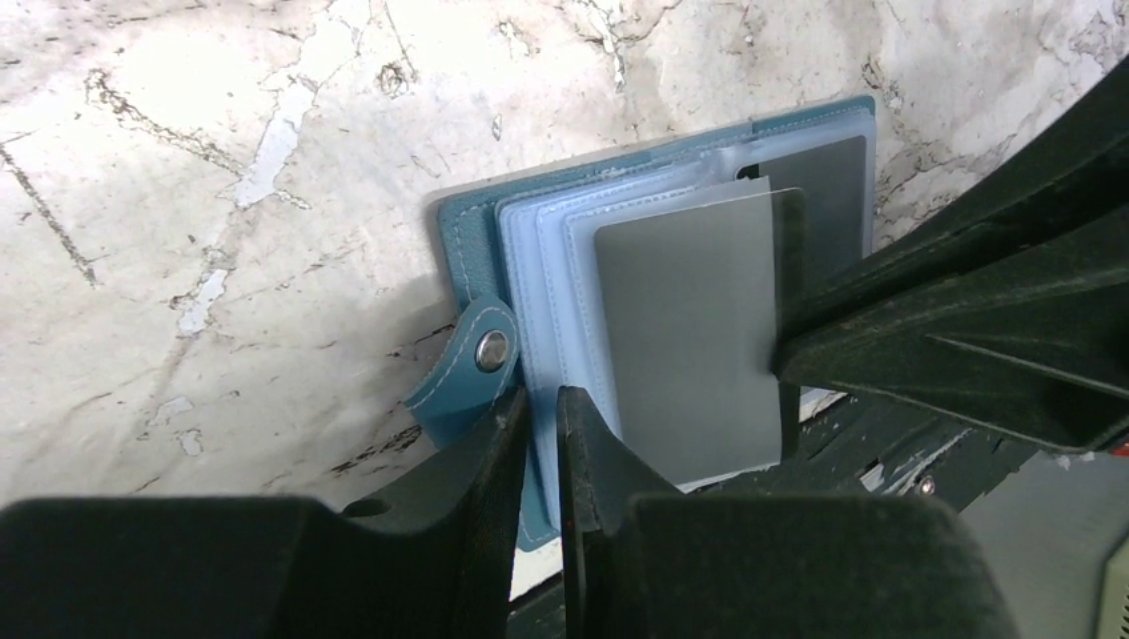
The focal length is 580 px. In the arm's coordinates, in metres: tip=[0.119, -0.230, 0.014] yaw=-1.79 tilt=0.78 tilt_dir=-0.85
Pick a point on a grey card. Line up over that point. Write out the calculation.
Grey card: at (687, 260)
Where the gripper would land: (526, 387)
Offset right in the image ≈ 0.035 m
Offset up in the image ≈ 0.035 m
Image right, in the arm's axes = (cos(yaw), sin(yaw)) = (cos(-1.79), sin(-1.79)) = (-0.217, -0.976)
Image up, in the arm's axes = (-sin(yaw), cos(yaw)) = (0.976, -0.217)
Move = offset right × image right + offset up × image up = 0.035 × (-0.217, -0.976) + 0.035 × (0.976, -0.217) = (0.027, -0.042) m
Goal = tip + move = (0.119, -0.230) + (0.027, -0.042) = (0.146, -0.272) m
Distance to move = √(0.027² + (-0.042)²) = 0.050 m
Lined up to begin with (within 0.02 m)? 0.050 ≥ 0.02, so no
